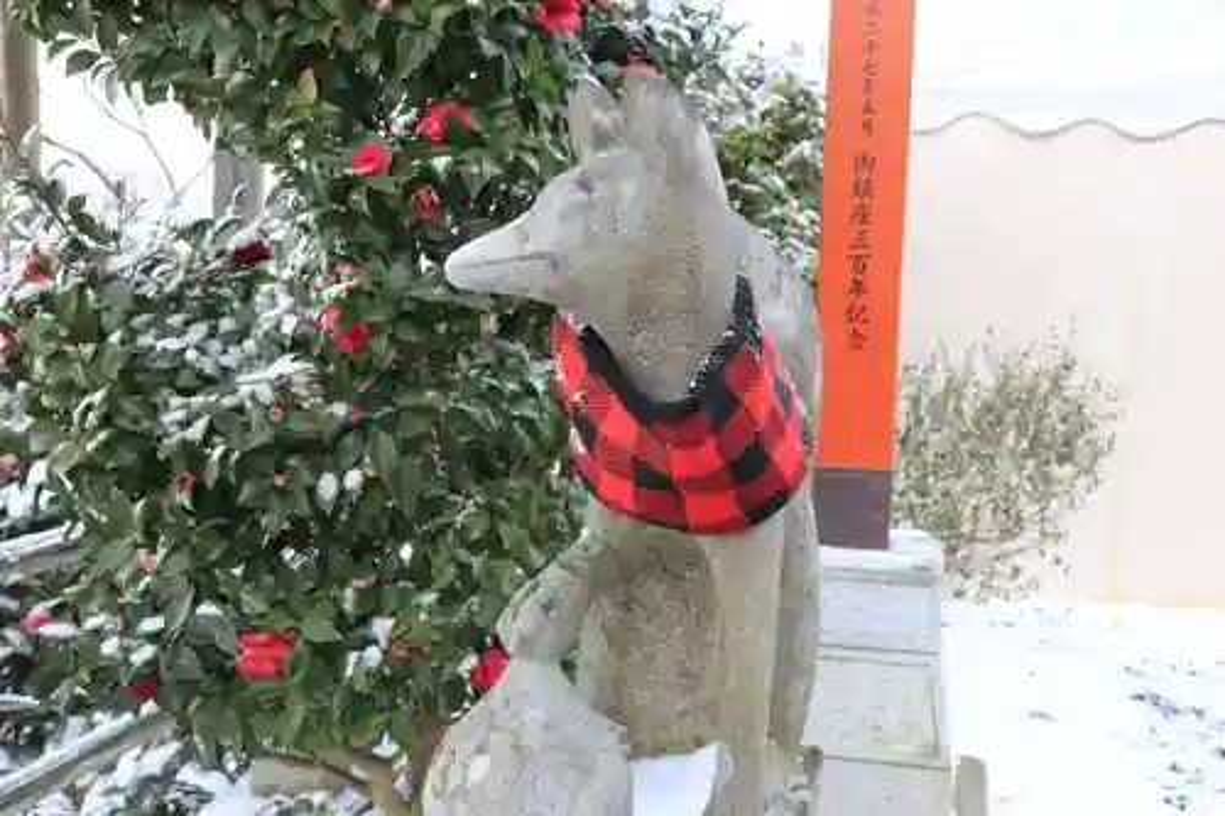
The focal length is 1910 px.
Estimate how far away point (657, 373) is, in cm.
191.7
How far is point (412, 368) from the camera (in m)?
2.684
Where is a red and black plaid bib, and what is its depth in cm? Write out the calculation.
Location: (687, 434)
Edges: (567, 410), (807, 452)
Span in the image = sqrt((807 - 567)**2 + (452 - 410)**2) = 244 px
Actual span ~ 25.0 cm
Depth = focal length * actual span / span in the image = 1910 * 25.0 / 244 = 195.7 cm
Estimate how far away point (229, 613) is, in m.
2.638
